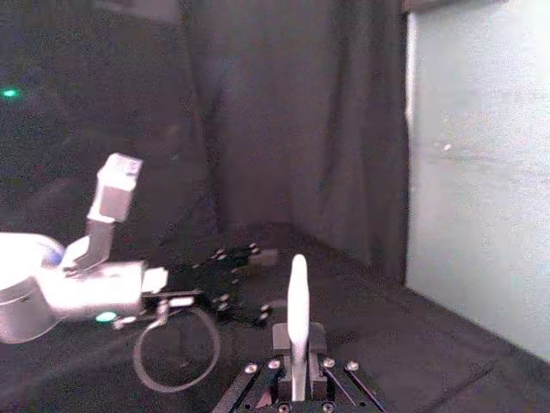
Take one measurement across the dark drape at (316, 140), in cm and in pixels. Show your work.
True span ≈ 48.1 cm
Endpoints: (205, 140), (406, 140)
Span in the image = 406 - 205 = 201 px
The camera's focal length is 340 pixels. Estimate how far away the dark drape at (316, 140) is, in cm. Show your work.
Distance = focal length × true span / span in the image = 340 × 48.1 / 201 = 81.4 cm
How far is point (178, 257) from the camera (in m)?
0.73
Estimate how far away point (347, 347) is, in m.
0.43
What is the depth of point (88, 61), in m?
0.65
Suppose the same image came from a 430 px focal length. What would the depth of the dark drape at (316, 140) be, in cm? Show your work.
Distance = focal length × true span / span in the image = 430 × 48.1 / 201 = 102.9 cm
